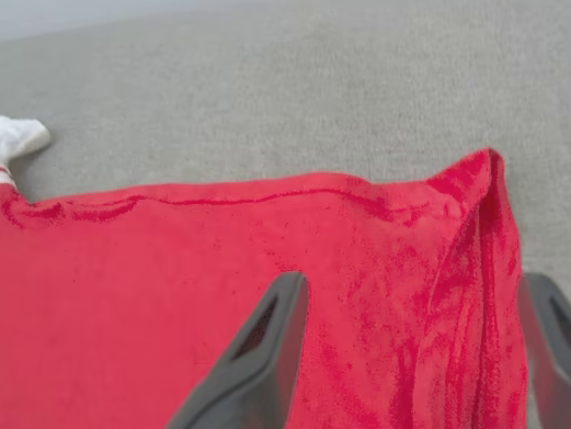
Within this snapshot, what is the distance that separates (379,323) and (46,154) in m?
0.247

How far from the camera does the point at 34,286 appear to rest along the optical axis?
29.1 cm

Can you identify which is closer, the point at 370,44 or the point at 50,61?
the point at 370,44

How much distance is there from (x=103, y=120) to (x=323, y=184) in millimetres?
178

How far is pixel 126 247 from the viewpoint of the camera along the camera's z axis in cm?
28.6

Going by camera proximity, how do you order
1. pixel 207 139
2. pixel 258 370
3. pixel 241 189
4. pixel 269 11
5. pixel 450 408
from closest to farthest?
pixel 258 370 < pixel 450 408 < pixel 241 189 < pixel 207 139 < pixel 269 11

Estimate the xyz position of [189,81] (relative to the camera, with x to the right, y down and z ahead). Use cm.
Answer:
(-6.0, -8.5, 37.6)

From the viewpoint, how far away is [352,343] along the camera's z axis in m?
0.211

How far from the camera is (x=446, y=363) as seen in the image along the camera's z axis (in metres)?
0.191

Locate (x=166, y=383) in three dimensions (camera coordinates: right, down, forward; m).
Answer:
(-0.049, 0.071, 0.235)

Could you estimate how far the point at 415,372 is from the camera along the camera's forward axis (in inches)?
7.57

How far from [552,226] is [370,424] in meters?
0.118

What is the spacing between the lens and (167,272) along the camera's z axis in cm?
26.9

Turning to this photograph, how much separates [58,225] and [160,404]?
12.6cm

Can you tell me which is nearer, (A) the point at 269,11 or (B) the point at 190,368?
(B) the point at 190,368

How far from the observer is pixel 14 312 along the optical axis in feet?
0.937

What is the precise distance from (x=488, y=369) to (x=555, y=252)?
2.46 inches

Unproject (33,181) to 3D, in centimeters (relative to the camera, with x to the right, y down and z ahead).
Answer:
(-14.2, -1.8, 34.9)

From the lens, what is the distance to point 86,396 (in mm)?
245

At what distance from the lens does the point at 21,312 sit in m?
0.284

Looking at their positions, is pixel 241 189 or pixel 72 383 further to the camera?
pixel 241 189

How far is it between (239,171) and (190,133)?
52 mm

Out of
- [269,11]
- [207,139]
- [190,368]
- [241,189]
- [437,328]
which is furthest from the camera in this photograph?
[269,11]
